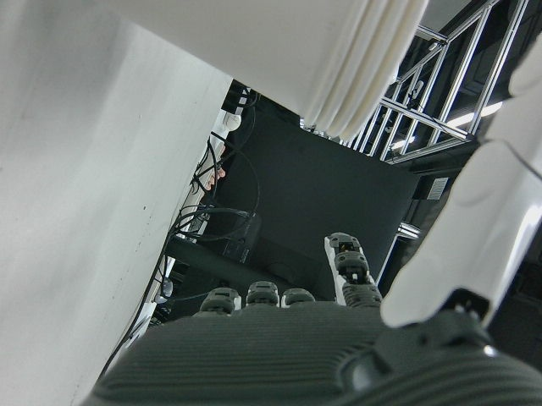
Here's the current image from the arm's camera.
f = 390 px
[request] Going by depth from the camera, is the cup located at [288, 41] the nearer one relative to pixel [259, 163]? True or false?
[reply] True.
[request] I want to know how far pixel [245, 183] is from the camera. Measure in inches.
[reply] Looks like 27.5 inches.
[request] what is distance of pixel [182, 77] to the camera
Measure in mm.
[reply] Its depth is about 316 millimetres.
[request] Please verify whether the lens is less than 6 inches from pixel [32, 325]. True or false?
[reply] False.
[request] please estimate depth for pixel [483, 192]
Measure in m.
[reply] I'd estimate 0.076 metres.
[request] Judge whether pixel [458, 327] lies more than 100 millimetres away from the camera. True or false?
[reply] False.
